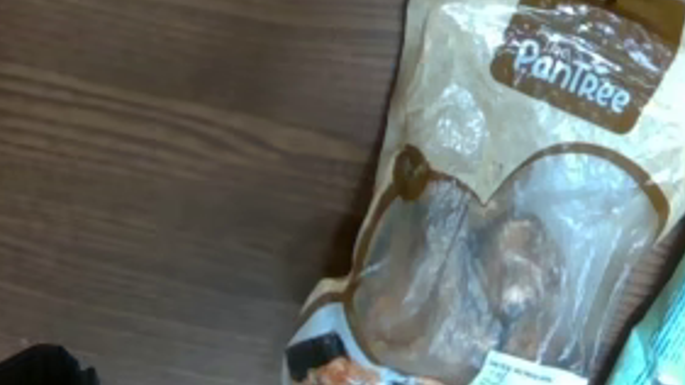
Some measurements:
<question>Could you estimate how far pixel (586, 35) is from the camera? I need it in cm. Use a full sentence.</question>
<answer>Along the camera's viewing axis, pixel (586, 35) is 31.5cm out.</answer>
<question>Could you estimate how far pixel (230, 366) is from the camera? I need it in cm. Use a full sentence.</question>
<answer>Along the camera's viewing axis, pixel (230, 366) is 37.8cm out.</answer>
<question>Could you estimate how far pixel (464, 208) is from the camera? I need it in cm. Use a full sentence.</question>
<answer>Along the camera's viewing axis, pixel (464, 208) is 32.1cm out.</answer>
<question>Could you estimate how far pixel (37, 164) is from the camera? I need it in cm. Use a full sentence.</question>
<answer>Along the camera's viewing axis, pixel (37, 164) is 36.7cm out.</answer>
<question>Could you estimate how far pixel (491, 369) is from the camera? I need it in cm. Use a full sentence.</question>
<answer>Along the camera's viewing axis, pixel (491, 369) is 32.5cm out.</answer>
